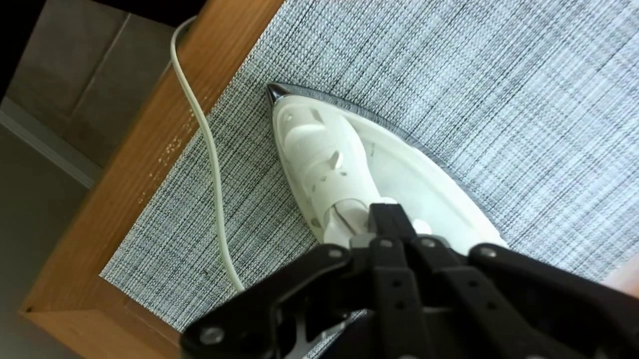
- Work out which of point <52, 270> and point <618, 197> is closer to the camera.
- Point <618, 197>
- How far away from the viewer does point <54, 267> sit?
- 0.347 m
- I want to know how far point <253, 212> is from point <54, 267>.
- 0.204 m
